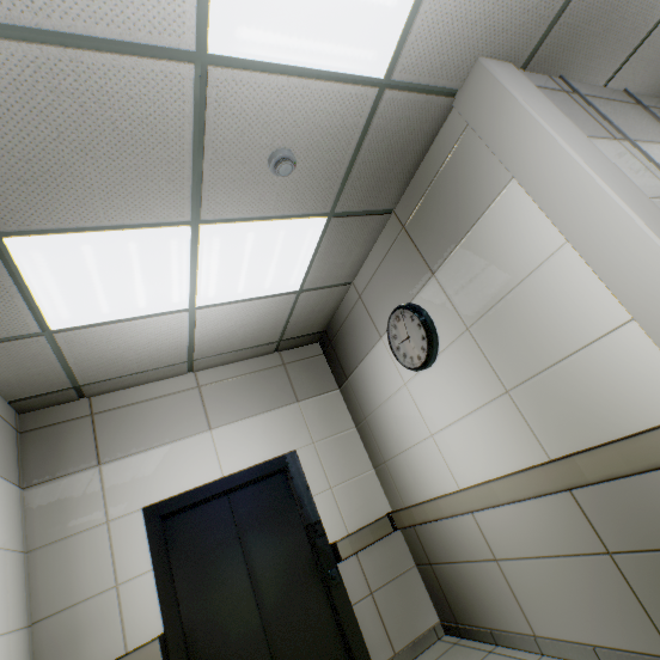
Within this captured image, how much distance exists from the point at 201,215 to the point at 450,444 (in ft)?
8.39

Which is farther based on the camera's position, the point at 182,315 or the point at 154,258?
the point at 182,315

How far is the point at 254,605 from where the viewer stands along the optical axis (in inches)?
140

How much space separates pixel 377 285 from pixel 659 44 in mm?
2761

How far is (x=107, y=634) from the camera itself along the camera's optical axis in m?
3.12

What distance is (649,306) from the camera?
170cm

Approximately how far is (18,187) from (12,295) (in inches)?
34.2

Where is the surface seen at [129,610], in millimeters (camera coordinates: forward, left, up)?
(3221, 1593, -2235)

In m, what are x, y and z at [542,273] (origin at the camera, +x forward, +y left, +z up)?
(2.14, -1.22, 0.33)

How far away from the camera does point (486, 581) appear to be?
3.11m

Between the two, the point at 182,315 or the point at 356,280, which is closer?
the point at 182,315

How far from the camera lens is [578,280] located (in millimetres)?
1973

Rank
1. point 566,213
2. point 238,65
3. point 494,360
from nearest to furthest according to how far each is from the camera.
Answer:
point 238,65
point 566,213
point 494,360

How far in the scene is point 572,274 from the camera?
199cm

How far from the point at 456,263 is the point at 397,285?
0.72m

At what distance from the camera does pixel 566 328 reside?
2085 mm

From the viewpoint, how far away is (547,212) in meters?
2.01

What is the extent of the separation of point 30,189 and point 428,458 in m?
3.36

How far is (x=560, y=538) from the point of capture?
2.41 m

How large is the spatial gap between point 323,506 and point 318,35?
12.9 ft

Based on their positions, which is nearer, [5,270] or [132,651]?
[5,270]

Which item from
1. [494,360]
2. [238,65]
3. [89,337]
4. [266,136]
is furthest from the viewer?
[89,337]

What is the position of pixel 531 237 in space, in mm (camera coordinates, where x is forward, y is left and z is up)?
(2149, -1168, 539)
